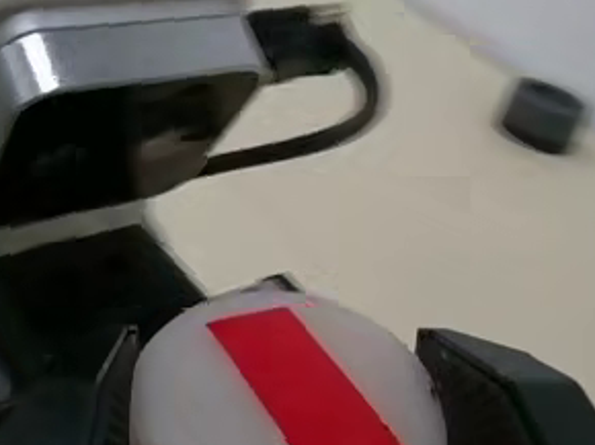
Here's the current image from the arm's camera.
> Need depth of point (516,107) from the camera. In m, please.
approx. 0.656m
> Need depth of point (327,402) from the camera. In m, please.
approx. 0.089m
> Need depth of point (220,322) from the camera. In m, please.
approx. 0.098m
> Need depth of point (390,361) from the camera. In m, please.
approx. 0.096m
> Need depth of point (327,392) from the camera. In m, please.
approx. 0.090m
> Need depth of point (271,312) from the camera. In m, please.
approx. 0.100m
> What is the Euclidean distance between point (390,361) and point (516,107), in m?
approx. 0.591m
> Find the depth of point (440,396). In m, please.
approx. 0.095m
